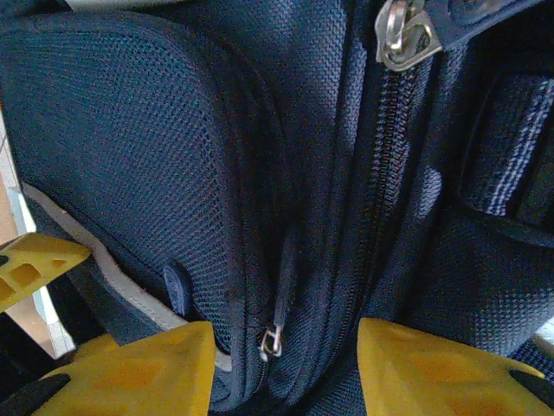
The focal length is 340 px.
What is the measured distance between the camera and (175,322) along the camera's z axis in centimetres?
12.7

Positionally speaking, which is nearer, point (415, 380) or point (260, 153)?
point (415, 380)

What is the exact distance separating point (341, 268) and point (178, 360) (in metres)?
0.045

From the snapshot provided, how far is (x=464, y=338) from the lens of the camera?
0.075 metres

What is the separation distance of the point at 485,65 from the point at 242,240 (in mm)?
68

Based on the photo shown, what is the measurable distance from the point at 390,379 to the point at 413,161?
1.79 inches

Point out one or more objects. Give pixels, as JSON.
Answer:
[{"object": "backpack", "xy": [130, 139]}]

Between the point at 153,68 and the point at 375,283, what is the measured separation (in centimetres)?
8.6

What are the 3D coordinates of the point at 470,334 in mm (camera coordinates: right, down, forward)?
(43, 27, 75)

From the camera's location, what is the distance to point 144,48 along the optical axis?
0.319 feet

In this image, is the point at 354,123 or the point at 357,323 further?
the point at 357,323

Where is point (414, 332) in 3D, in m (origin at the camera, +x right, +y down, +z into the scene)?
(0.032, 0.028, 0.079)

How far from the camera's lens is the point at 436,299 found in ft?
0.268

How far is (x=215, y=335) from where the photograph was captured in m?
0.114

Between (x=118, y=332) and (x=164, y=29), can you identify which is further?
(x=118, y=332)

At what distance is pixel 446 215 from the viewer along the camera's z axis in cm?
8.0

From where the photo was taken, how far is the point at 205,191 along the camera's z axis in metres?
0.097

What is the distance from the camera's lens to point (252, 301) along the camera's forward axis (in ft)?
0.320
